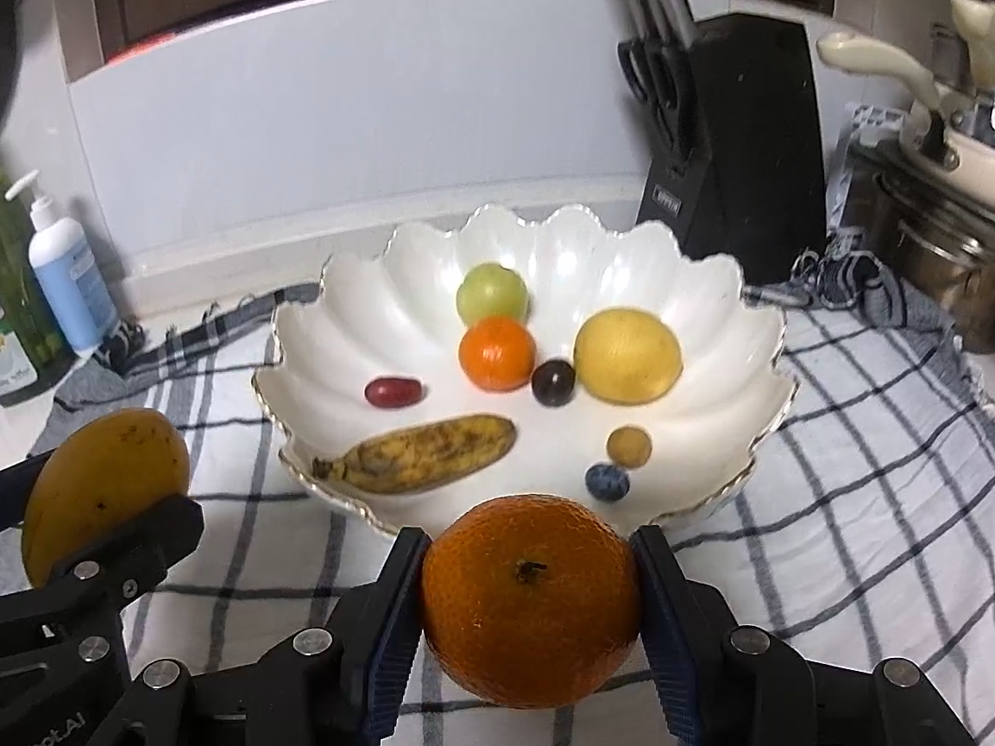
What translation vector, in metres, points from the camera to the banana? Axes: x right, y up, z forward. -> -0.048, -0.025, 0.247
If the camera's axes are x right, y up, z forward, what are the coordinates of the mango relative to the camera, in metres? -> -0.116, -0.024, 0.110
